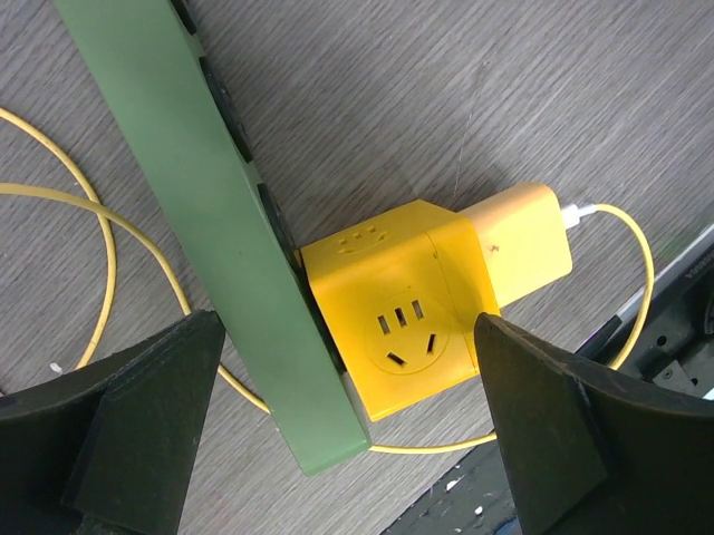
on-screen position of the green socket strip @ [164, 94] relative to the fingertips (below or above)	above
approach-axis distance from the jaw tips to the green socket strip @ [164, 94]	4 centimeters
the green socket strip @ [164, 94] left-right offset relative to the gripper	5 centimeters left
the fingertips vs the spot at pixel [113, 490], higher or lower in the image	higher
